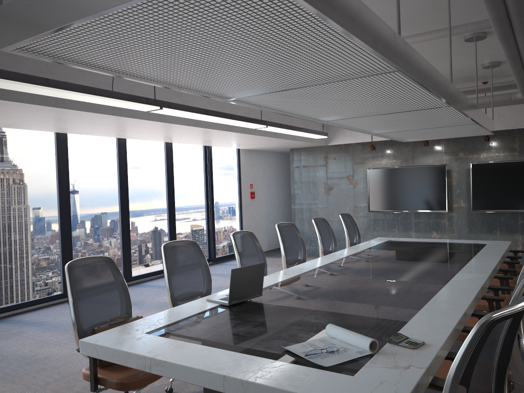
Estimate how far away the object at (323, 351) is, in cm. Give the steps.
Opposite edges: (304, 355), (338, 348)
Physical size ≈ 17.7 cm
Size in pixels = √((338 - 304)² + (355 - 348)²) = 35 px
Focal length ≈ 450 px
Distance = focal length × physical size / size in pixels = 450 × 17.7 / 35 = 227.6 cm
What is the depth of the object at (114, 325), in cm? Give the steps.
Opposite edges: (131, 317), (101, 368)
Physical size ≈ 40.8 cm
Size in pixels = √((131 - 101)² + (368 - 317)²) = 59 px
Distance = focal length × physical size / size in pixels = 450 × 40.8 / 59 = 311.2 cm
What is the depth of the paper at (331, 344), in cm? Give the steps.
Opposite edges: (283, 347), (378, 344)
Physical size ≈ 50.5 cm
Size in pixels = √((378 - 283)² + (347 - 344)²) = 95 px
Distance = focal length × physical size / size in pixels = 450 × 50.5 / 95 = 239.2 cm
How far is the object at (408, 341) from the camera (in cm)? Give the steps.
Opposite edges: (389, 337), (422, 345)
Physical size ≈ 18.0 cm
Size in pixels = √((422 - 389)² + (345 - 337)²) = 34 px
Distance = focal length × physical size / size in pixels = 450 × 18.0 / 34 = 238.2 cm
